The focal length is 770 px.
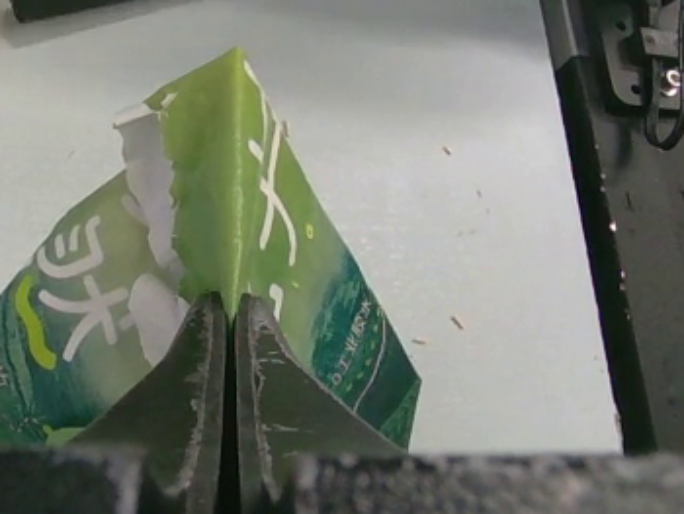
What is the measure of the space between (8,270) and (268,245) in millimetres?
171

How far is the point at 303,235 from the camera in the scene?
0.640 ft

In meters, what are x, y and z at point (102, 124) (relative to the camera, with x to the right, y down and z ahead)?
(-0.108, -0.060, 0.331)

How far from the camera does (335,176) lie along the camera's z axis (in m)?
0.364

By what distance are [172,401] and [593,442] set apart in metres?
0.312

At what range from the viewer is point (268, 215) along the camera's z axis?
17.6 cm

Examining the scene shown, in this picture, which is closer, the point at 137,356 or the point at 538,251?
the point at 137,356

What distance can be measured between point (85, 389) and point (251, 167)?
0.223ft

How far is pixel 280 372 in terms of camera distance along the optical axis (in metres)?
0.109

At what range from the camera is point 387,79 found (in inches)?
15.41

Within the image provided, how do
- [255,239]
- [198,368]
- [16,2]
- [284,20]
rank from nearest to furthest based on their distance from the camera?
[198,368]
[255,239]
[16,2]
[284,20]

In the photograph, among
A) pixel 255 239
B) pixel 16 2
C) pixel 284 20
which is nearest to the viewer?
pixel 255 239

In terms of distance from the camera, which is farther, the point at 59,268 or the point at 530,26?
the point at 530,26

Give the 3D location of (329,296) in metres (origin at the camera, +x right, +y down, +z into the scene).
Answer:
(-0.004, 0.010, 0.210)

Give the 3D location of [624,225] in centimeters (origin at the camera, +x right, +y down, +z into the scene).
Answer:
(14.3, -1.7, 41.3)

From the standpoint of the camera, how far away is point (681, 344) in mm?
400

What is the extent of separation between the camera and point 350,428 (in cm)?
9.2

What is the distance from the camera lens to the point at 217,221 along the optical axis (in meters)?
0.150

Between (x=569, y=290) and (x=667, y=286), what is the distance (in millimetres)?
55

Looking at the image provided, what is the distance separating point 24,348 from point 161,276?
0.046 metres

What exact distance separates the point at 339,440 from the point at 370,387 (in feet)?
0.498

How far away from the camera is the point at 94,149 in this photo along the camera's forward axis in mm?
326

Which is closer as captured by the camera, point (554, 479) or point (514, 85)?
point (554, 479)
